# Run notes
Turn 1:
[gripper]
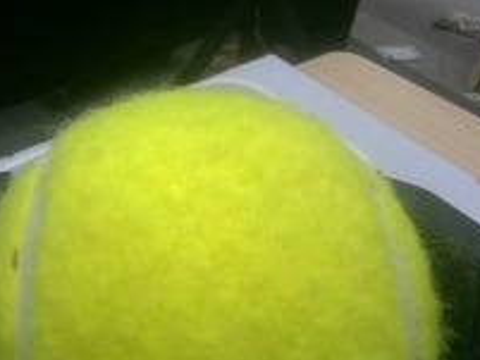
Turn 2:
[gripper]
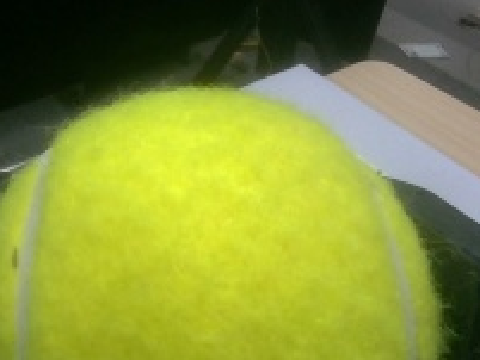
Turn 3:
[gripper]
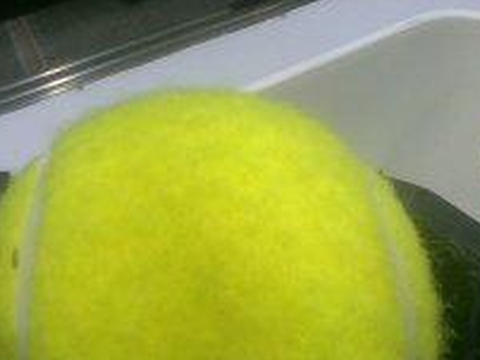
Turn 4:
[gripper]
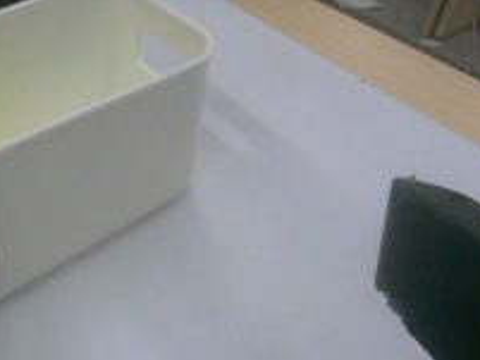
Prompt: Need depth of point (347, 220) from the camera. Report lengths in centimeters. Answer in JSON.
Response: {"answer_cm": 30.1}

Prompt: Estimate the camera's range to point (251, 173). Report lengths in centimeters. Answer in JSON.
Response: {"answer_cm": 31.8}

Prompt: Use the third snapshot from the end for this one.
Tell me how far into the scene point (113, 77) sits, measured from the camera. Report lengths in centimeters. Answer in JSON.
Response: {"answer_cm": 136.7}

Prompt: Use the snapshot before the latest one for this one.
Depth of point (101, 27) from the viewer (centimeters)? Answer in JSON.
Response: {"answer_cm": 126.7}

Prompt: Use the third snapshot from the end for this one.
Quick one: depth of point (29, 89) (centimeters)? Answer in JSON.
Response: {"answer_cm": 121.4}

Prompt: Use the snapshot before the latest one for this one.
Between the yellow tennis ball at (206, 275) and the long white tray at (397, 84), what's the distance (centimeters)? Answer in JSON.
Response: {"answer_cm": 13.0}

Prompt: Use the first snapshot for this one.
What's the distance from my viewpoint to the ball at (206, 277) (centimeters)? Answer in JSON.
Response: {"answer_cm": 4.9}

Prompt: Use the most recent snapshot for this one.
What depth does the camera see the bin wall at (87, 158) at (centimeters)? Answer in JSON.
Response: {"answer_cm": 21.3}

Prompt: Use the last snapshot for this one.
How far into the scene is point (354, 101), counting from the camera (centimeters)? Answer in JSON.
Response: {"answer_cm": 38.0}

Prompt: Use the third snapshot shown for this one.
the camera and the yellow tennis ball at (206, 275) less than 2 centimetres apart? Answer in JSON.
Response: {"answer": false}

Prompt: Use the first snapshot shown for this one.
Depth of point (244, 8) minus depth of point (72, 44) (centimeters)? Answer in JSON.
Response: {"answer_cm": 21.1}

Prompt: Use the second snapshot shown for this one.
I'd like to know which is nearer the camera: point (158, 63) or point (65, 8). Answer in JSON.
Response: {"answer": "point (65, 8)"}

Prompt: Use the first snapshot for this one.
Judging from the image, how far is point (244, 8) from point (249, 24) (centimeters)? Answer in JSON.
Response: {"answer_cm": 6.1}

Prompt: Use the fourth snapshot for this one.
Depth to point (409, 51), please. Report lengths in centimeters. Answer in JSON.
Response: {"answer_cm": 47.3}

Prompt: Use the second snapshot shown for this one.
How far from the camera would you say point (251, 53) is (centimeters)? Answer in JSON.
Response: {"answer_cm": 163.8}

